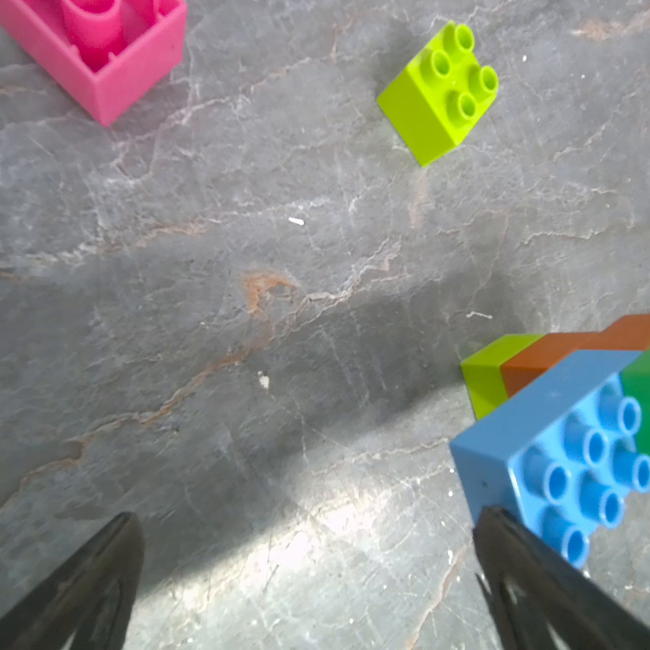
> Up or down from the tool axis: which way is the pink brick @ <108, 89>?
up
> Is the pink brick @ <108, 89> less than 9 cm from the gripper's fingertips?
no
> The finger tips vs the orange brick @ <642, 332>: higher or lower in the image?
lower
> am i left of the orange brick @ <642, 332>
yes
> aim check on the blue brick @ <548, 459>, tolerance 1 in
no
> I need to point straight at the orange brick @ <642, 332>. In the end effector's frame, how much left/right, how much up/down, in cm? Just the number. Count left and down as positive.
[-10.6, -3.5]
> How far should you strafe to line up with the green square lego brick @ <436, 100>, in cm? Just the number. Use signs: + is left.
-4.7
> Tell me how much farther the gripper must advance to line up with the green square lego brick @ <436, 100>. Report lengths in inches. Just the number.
3.4
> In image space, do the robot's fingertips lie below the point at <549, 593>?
no
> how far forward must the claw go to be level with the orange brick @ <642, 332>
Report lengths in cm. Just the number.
3.9
